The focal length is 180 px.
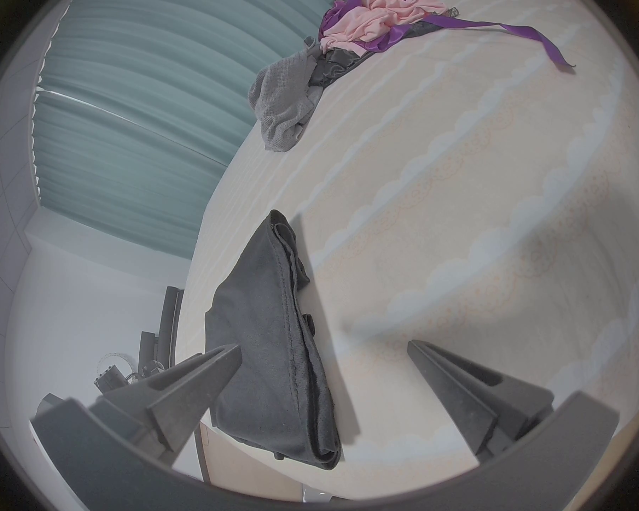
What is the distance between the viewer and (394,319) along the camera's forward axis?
0.10 metres

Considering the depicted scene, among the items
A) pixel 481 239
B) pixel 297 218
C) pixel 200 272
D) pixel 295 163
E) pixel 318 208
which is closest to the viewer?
pixel 481 239

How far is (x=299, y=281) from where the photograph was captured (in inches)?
6.47

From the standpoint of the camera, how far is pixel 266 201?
305 millimetres

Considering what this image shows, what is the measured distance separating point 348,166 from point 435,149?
0.09m

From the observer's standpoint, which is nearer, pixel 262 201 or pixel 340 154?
pixel 340 154

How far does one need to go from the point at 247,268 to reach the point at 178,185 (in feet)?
6.31

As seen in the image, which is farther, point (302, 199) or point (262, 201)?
point (262, 201)

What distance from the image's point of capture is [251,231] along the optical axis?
1.028ft

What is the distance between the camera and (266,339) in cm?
16.2

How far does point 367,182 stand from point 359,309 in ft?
0.34

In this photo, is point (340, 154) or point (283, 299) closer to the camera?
point (283, 299)

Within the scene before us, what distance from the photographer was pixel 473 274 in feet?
0.25

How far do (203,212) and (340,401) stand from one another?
2.21 m

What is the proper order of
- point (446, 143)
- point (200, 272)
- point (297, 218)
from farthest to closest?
point (200, 272) → point (297, 218) → point (446, 143)

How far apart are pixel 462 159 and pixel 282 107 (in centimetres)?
32.0

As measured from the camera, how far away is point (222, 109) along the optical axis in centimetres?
106.7

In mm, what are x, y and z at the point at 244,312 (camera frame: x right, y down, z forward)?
(-91, 69, 208)

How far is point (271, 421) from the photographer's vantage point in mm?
126

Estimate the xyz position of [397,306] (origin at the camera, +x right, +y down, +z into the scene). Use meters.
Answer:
(0.047, 0.031, 0.103)

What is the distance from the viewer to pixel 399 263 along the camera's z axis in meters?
0.11

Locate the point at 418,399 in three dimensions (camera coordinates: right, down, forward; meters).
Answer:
(0.053, 0.077, 0.075)

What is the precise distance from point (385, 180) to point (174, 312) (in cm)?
264.9
